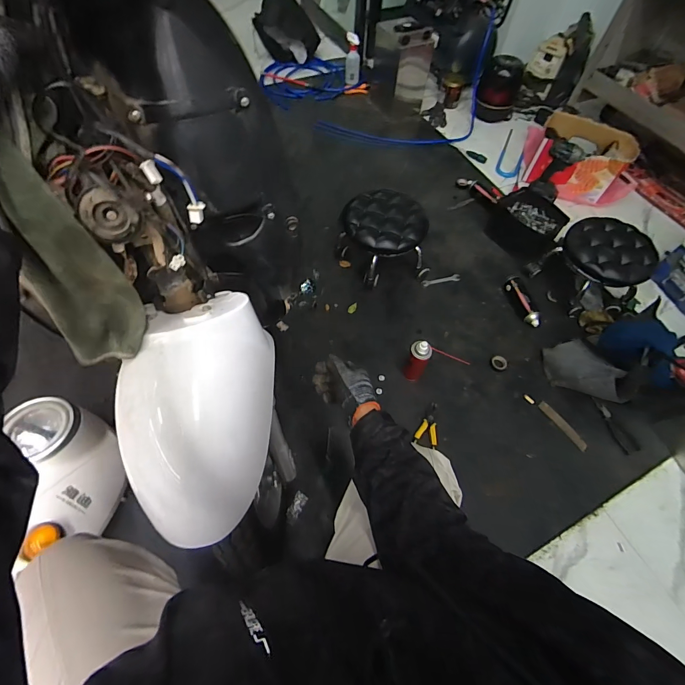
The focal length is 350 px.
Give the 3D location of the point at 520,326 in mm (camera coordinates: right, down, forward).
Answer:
(584, -53, 1161)

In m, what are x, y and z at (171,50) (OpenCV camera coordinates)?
(-0.186, -0.318, 0.385)

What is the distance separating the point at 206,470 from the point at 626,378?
99.6cm

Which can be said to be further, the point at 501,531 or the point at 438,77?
the point at 438,77

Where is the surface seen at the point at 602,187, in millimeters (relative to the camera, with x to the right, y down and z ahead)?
(1001, -596, 1363)

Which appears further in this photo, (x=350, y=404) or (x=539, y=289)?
(x=539, y=289)

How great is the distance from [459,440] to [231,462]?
0.727 meters

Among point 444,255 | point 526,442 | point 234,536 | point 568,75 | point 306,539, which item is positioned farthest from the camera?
point 568,75

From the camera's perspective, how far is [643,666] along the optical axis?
0.210m

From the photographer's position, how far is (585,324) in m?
1.089

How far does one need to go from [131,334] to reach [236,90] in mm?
338

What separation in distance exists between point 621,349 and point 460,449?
509mm

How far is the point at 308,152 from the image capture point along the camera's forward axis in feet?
5.028

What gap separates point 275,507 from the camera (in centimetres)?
77.7

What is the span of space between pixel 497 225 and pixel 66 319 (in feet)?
4.436

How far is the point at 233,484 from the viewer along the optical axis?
48.7cm

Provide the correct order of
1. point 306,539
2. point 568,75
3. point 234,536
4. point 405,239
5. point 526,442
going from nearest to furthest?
1. point 234,536
2. point 306,539
3. point 526,442
4. point 405,239
5. point 568,75

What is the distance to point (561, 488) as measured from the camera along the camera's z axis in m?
0.952

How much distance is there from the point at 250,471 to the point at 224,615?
0.244 meters

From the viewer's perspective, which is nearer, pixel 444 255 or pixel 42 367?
pixel 42 367

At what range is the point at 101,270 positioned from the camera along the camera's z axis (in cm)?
41.8

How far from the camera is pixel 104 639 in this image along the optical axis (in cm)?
45.6

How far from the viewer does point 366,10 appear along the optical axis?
177.5 cm
